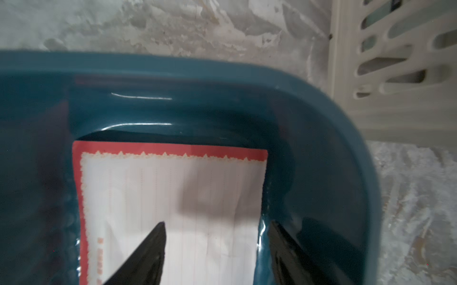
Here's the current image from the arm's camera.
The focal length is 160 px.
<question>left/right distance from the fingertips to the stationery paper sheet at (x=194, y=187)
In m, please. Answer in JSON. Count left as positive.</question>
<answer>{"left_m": 0.017}</answer>
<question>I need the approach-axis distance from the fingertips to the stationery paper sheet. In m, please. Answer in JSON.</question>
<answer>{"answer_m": 0.019}</answer>
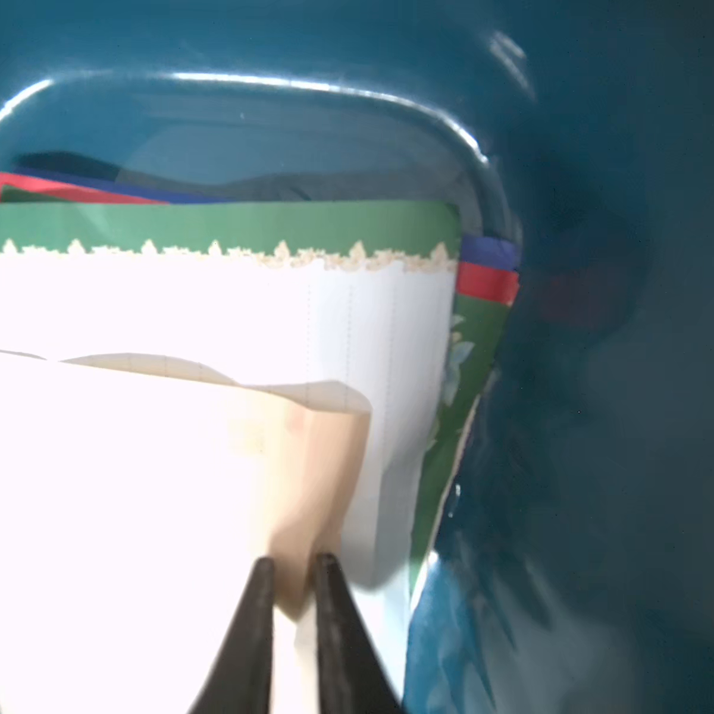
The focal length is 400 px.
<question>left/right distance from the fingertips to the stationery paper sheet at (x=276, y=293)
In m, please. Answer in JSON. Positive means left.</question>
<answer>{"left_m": 0.006}</answer>
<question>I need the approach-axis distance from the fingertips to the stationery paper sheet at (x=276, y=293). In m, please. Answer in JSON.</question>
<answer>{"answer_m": 0.018}</answer>
